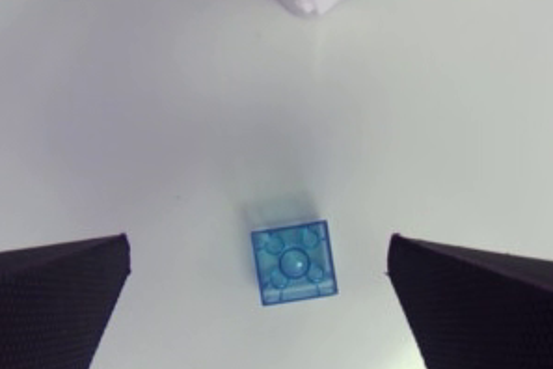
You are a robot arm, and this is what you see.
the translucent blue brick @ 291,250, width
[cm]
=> 3.0 cm
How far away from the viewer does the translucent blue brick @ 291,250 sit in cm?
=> 16.8 cm
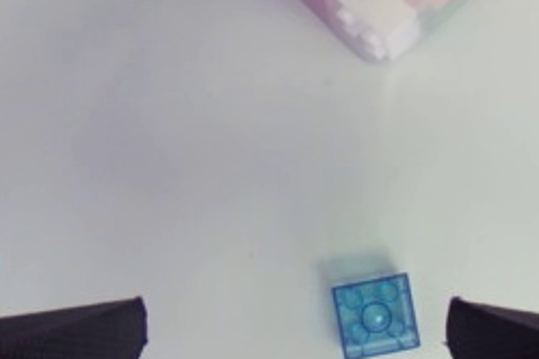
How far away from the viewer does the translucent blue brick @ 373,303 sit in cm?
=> 19.3 cm
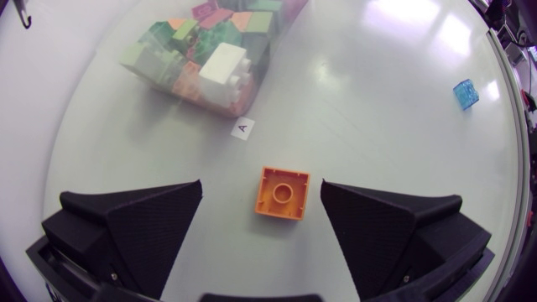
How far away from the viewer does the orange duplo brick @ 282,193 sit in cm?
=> 12.2 cm
